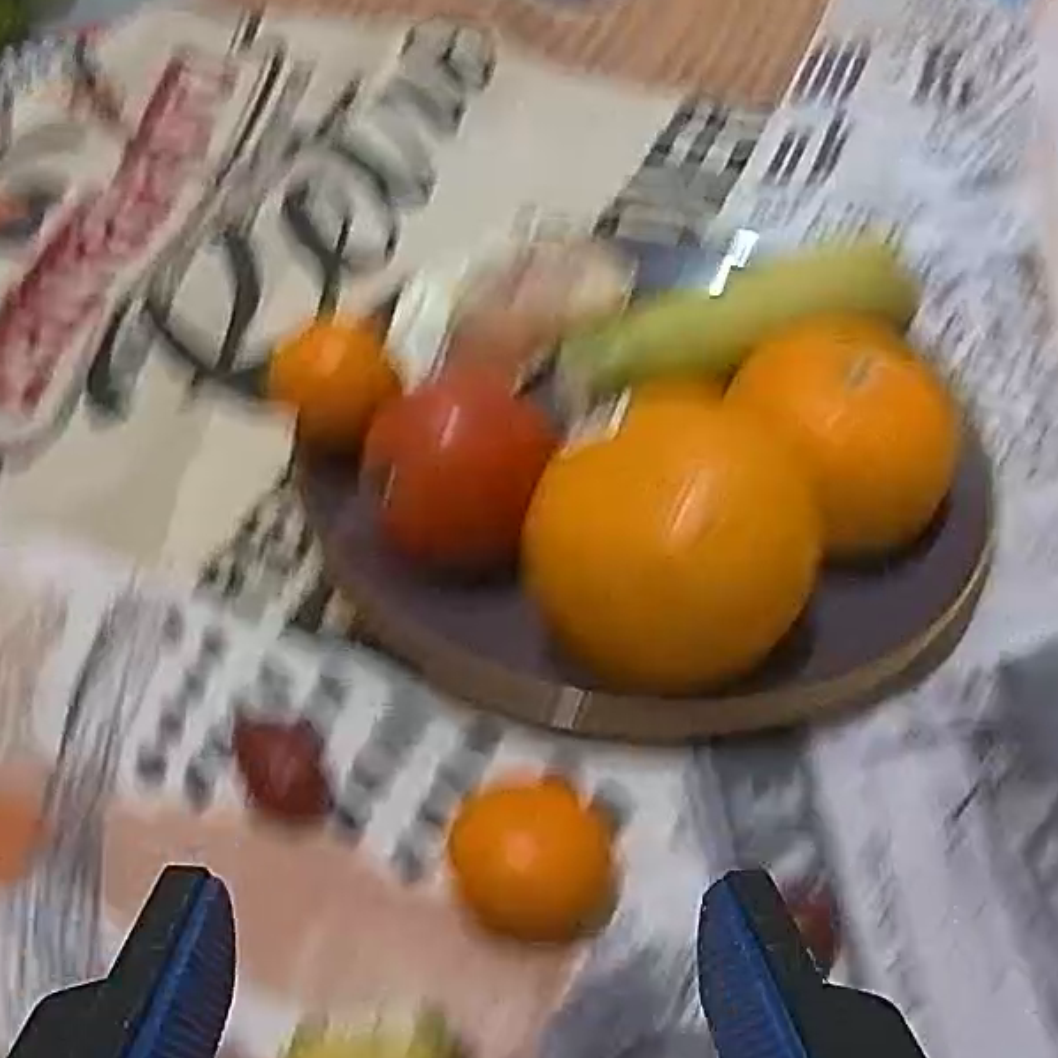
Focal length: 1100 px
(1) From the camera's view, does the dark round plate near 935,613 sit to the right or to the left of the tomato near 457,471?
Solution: Right.
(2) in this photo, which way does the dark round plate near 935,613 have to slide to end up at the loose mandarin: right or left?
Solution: Left.
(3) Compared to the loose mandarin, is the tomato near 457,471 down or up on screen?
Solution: Up.
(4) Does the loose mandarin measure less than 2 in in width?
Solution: Yes.
